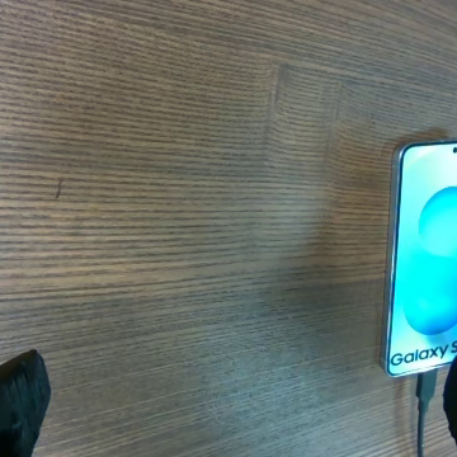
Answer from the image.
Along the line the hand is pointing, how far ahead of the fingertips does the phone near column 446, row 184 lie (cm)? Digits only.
15.4
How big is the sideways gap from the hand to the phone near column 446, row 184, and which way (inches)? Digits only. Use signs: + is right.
4.4
